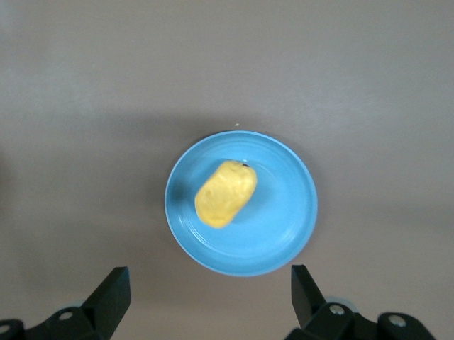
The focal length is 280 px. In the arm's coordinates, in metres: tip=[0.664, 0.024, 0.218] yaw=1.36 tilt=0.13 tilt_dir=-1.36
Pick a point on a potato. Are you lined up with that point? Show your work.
Potato: at (228, 190)
Going straight down, the gripper lands at: (236, 195)
Error right in the picture ≈ -0.010 m
Error up in the picture ≈ 0.005 m
Picture right, in the arm's axes = (cos(yaw), sin(yaw)) = (cos(1.36), sin(1.36)) = (0.209, 0.978)
Picture up, in the arm's axes = (-sin(yaw), cos(yaw)) = (-0.978, 0.209)
Move = error right × picture right + error up × picture up = -0.010 × (0.209, 0.978) + 0.005 × (-0.978, 0.209) = (-0.007, -0.009) m
Target = tip + move = (0.664, 0.024) + (-0.007, -0.009) = (0.657, 0.015) m
Distance to move = √((-0.007)² + (-0.009)²) = 0.011 m
Lined up (within 0.02 m)? 0.011 < 0.02, so yes
